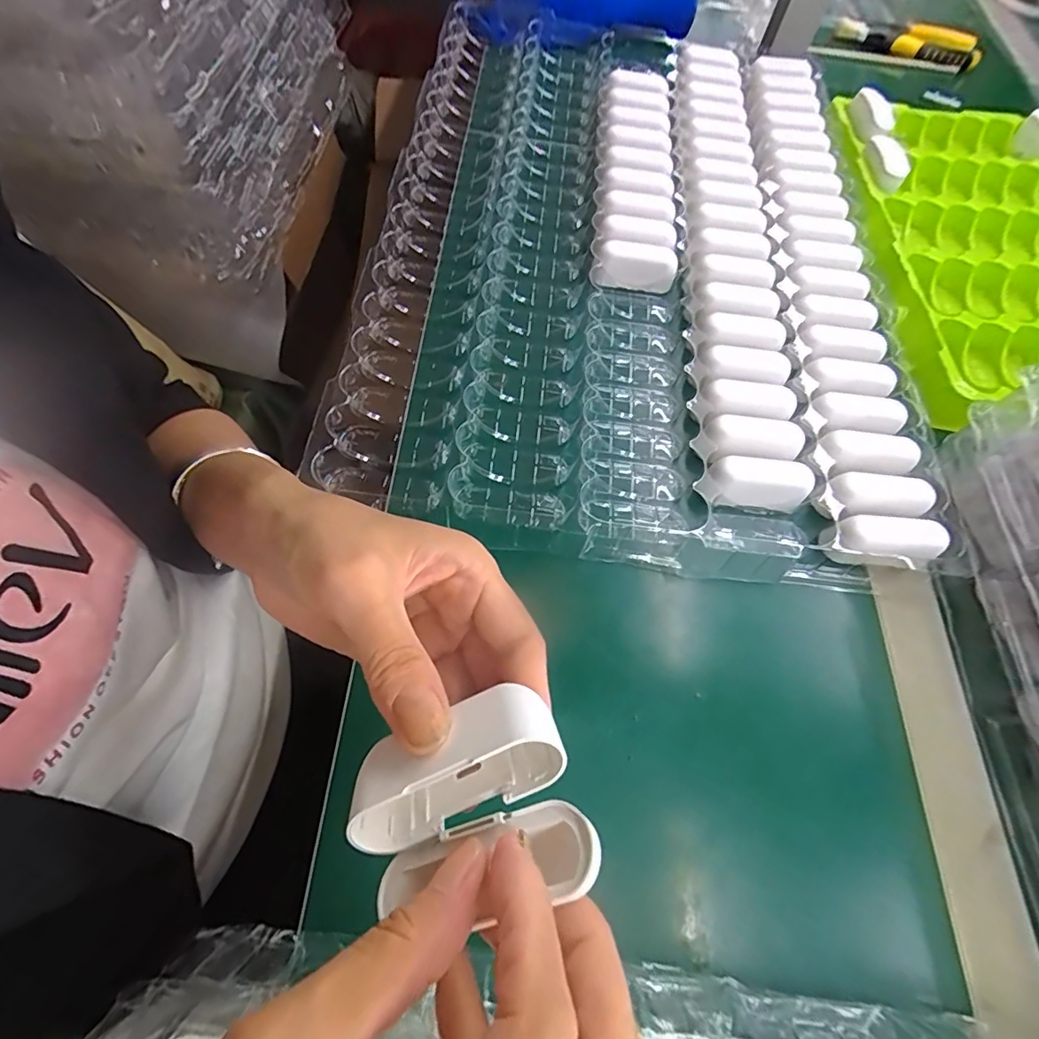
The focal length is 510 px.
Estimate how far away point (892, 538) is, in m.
0.29
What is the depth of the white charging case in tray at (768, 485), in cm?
31.7
